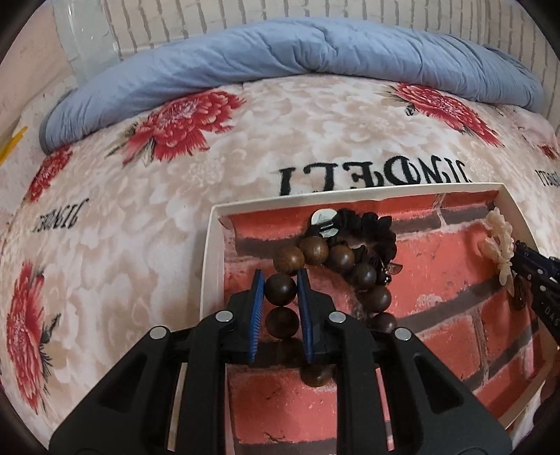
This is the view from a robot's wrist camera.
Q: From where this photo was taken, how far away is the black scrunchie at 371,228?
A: That's 153 millimetres.
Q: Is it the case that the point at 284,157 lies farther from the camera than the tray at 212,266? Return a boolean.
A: true
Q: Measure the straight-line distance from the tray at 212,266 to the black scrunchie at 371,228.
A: Just about 118 millimetres.
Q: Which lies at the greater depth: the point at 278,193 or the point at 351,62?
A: That's the point at 351,62.
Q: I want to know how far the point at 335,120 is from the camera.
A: About 282 millimetres.
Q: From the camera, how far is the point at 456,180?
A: Roughly 199 millimetres from the viewpoint.
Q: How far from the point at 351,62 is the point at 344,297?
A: ~493 millimetres
